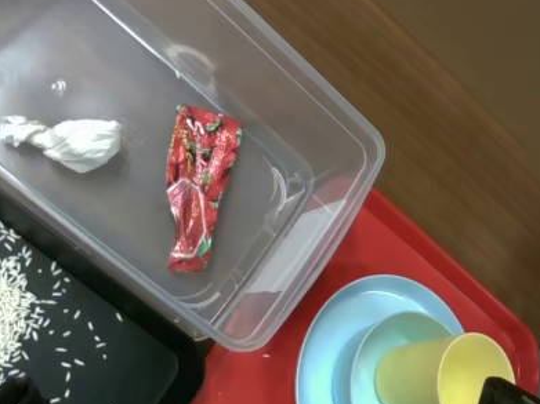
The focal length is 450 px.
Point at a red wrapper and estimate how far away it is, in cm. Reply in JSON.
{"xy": [205, 142], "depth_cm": 36.1}
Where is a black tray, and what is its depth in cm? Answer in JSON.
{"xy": [147, 378], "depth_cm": 31.9}
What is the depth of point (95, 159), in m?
0.31
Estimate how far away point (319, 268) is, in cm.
28.2
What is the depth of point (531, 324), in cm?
48.0
